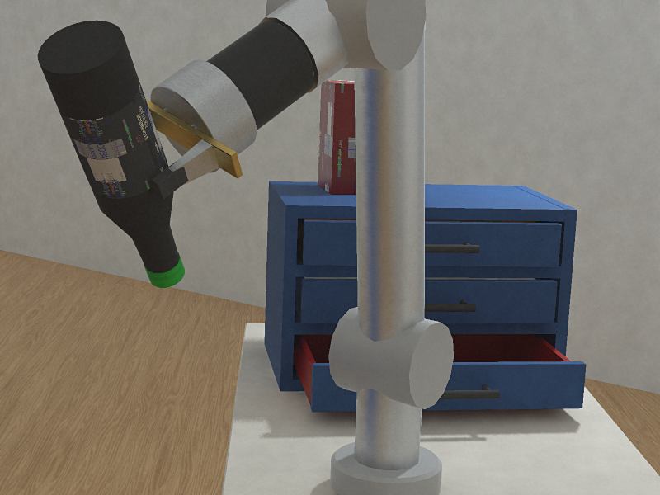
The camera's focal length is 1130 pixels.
camera to the point at 478,407 distance pls
Roughly is fine.

1.5 metres.

What's the distance from my viewpoint to the bottle at 114,137? Roughly is fine.

0.8 metres.

Depth estimate for the point at 338,361, please. Roughly is fine.

1.2 metres.

Could you work out the distance between the point at 478,407 and the bottle at 114,137? Roughly is fine.

0.8 metres.

Kindly provide the distance between the point at 491,431 and the point at 363,328. Roughly is fine.

0.3 metres.

Find the distance between the point at 491,431 and the camera. Roughly is fine.

1.4 metres.

I want to know how far the point at 444,6 is from the camera. Roughly is fine.

4.2 metres.

How far does the point at 504,379 lie from the point of view of this shot? Roughly is fine.

1.5 metres.

